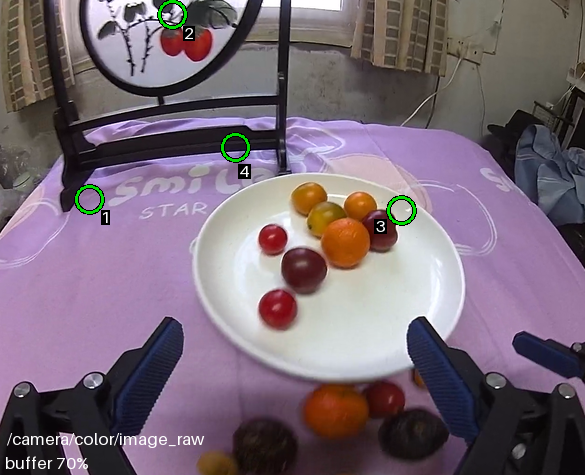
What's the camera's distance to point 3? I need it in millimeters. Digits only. 324
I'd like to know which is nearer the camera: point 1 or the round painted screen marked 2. round painted screen marked 2
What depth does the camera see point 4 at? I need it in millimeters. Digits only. 403
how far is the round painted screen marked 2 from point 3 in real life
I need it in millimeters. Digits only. 376
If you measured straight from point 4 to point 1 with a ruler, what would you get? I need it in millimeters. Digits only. 240
